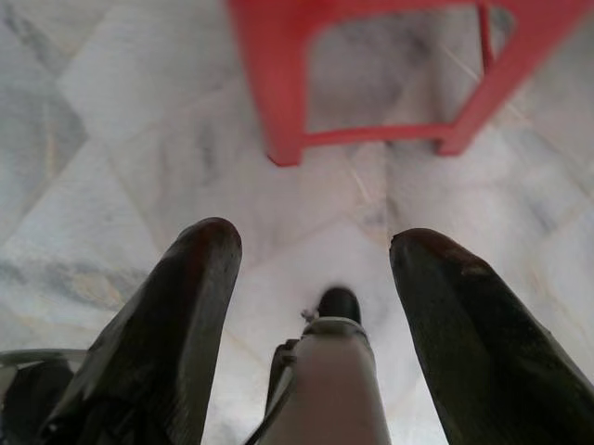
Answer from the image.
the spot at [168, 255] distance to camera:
3 in
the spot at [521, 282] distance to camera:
26 in
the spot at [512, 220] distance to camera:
26 in
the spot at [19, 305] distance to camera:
28 in
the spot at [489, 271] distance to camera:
3 in
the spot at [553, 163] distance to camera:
26 in
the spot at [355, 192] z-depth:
26 in
